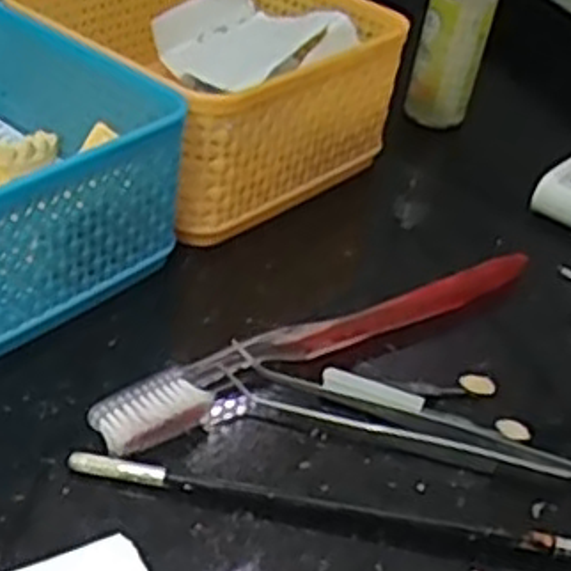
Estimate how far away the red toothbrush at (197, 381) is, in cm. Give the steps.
Edges: (103, 442), (522, 254)
Real span across the view ≈ 16.0 cm
Span in the image = √((522 - 103)² + (442 - 254)²) = 459 px
Focal length ≈ 990 px
Distance from the camera = focal length × real span / span in the image = 990 × 16.0 / 459 = 34.5 cm
